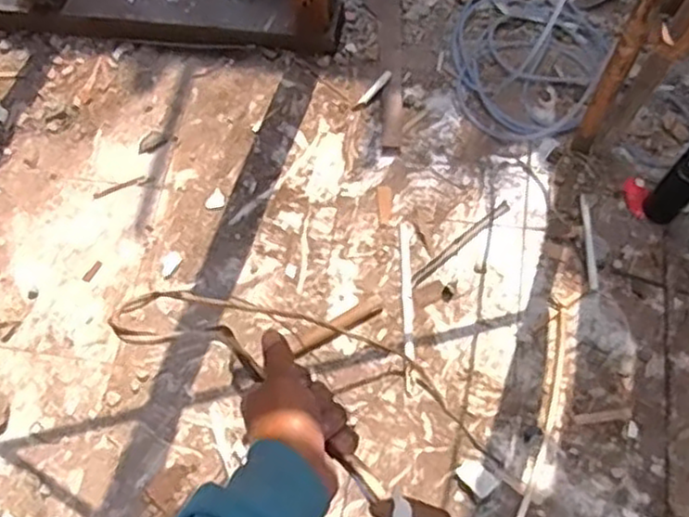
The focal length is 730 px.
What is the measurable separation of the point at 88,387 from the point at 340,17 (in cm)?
96.2

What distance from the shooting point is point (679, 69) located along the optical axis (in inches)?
60.74

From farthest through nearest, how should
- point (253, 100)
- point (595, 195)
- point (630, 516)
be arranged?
point (253, 100)
point (595, 195)
point (630, 516)

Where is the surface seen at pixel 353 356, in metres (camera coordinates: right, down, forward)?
(0.018, 0.189, 1.413)

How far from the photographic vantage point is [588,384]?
135.8 cm

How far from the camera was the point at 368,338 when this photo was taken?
142.2cm

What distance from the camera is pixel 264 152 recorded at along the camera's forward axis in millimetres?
1576

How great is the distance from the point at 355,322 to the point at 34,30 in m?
1.04

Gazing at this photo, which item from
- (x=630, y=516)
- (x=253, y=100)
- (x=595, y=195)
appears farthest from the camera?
(x=253, y=100)

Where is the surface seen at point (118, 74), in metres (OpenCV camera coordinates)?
(-0.529, -0.429, 1.676)

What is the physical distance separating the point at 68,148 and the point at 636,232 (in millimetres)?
1228

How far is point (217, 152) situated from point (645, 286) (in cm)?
92.5

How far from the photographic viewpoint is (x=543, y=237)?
145.8 centimetres

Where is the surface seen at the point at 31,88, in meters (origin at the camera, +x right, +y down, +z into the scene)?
(-0.729, -0.395, 1.670)

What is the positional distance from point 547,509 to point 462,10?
1.08m

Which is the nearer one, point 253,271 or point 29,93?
point 253,271

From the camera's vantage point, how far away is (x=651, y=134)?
1.51 meters

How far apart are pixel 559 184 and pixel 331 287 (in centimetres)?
51.4

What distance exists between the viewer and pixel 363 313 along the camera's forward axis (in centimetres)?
144.0

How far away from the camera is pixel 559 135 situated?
4.989ft

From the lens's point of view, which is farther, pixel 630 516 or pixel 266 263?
pixel 266 263

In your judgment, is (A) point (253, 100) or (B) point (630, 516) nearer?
(B) point (630, 516)

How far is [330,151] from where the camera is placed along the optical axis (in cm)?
157.4
